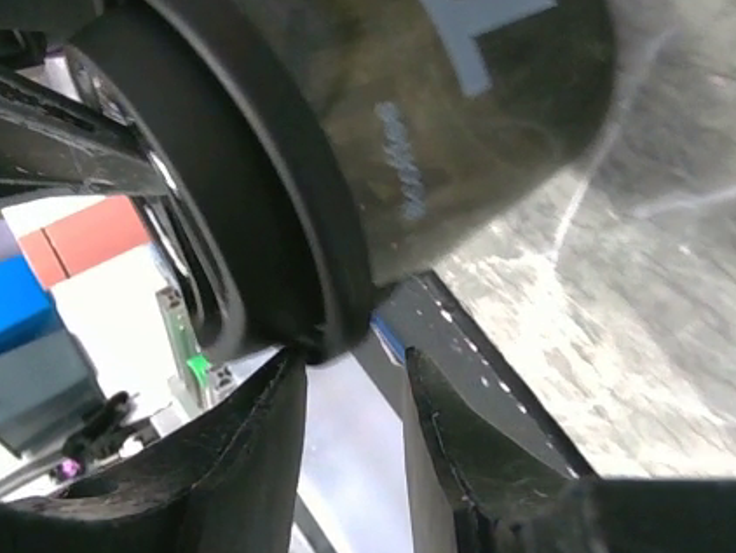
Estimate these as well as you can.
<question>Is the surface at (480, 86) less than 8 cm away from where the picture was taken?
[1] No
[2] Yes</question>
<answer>1</answer>
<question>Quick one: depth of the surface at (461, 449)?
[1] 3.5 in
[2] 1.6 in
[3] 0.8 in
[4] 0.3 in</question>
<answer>1</answer>
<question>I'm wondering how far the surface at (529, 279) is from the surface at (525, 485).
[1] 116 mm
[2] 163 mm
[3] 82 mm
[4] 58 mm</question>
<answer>2</answer>
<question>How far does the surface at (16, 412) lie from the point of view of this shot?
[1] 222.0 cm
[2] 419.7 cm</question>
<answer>1</answer>
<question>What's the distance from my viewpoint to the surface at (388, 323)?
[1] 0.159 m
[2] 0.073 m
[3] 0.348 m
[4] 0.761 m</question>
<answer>3</answer>
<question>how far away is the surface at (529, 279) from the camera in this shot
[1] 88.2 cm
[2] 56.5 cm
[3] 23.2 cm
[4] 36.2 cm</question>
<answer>3</answer>
